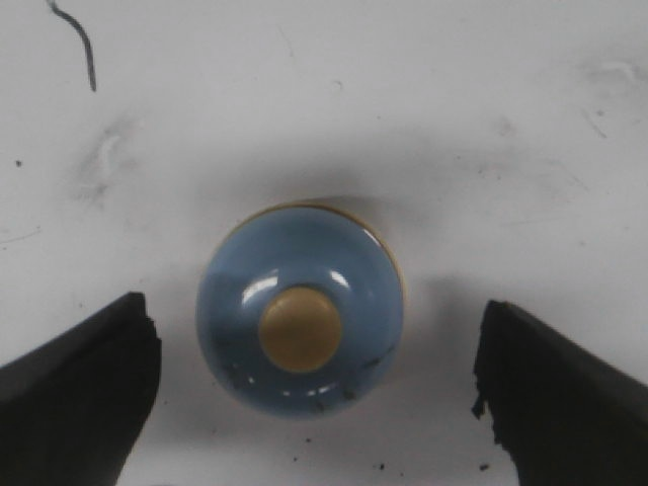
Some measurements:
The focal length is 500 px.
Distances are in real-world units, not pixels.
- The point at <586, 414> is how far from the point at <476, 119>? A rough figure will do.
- roughly 0.11 m
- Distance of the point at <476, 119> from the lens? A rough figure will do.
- Roughly 0.17 m.
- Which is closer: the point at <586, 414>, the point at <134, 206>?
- The point at <586, 414> is in front.
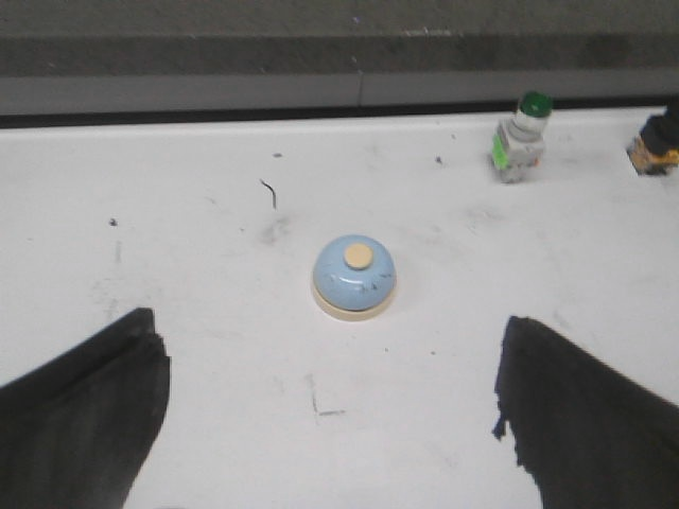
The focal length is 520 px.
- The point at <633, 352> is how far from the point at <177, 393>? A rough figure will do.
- roughly 0.31 m
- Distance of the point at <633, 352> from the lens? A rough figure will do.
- Roughly 0.37 m.
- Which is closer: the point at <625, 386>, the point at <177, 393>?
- The point at <625, 386> is in front.
